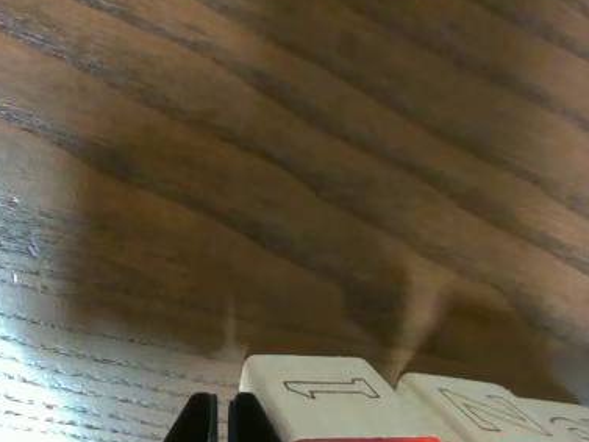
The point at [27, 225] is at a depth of 88 millimetres.
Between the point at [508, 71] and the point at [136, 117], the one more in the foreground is the point at [136, 117].
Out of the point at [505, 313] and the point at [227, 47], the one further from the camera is the point at [505, 313].
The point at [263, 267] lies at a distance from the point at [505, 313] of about 63 millimetres.
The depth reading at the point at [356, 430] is 87 millimetres.
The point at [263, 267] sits 106 millimetres from the camera.
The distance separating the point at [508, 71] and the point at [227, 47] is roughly 61 millimetres.
